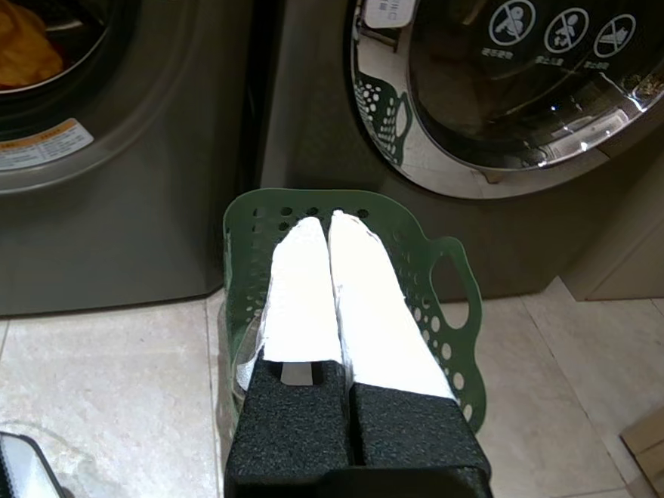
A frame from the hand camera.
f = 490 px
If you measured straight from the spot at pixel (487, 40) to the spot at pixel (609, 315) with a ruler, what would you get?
78.2 centimeters

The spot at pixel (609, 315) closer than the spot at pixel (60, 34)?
no

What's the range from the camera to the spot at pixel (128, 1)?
52.6 centimeters

